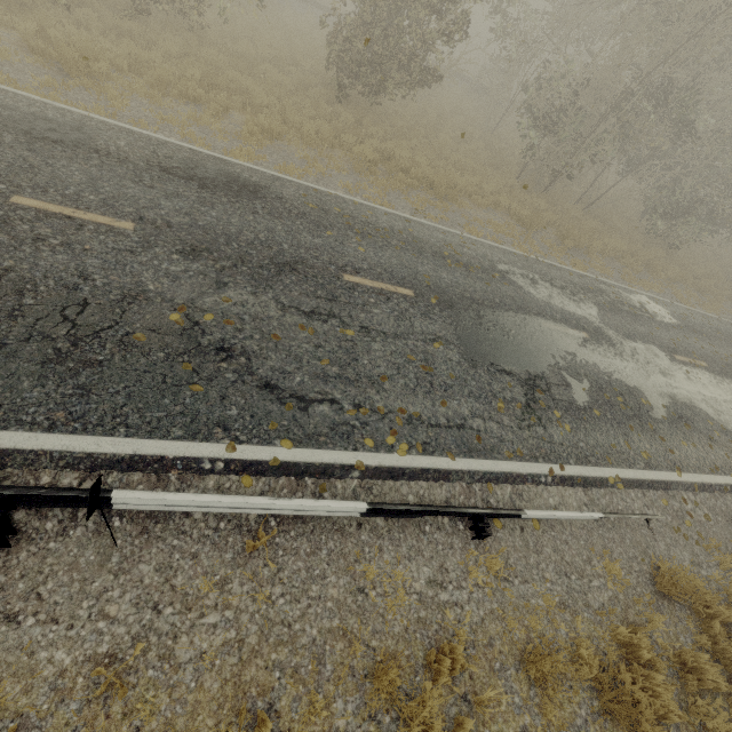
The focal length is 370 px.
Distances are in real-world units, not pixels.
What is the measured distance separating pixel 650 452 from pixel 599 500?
2.12 metres

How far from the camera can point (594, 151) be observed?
1381cm

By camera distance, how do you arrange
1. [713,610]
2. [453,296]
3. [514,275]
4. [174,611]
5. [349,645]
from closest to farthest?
[174,611], [349,645], [713,610], [453,296], [514,275]

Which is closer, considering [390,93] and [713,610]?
[713,610]

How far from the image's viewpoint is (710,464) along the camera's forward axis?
7.78 metres

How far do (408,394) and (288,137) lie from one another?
899cm

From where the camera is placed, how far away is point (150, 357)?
14.8 ft

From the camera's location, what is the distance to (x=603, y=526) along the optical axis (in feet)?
19.1

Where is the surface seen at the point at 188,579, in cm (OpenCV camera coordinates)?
(-169, 203, 348)

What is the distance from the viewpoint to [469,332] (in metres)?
7.38

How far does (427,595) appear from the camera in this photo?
13.8ft

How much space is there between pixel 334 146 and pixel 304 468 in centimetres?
1082

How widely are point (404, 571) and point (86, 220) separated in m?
6.60

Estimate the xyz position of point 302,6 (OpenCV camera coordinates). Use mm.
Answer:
(-4084, -23142, 23547)

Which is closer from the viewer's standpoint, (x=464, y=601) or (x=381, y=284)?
(x=464, y=601)

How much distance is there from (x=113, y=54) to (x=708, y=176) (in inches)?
957

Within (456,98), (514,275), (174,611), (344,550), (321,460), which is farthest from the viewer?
(456,98)

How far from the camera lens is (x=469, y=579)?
4.49 m

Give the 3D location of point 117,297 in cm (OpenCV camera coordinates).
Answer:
(-329, -90, 484)

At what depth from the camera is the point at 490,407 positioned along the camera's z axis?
6266mm

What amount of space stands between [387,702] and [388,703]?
0.01 metres

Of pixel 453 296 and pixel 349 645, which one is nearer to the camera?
pixel 349 645

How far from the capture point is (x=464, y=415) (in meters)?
5.93
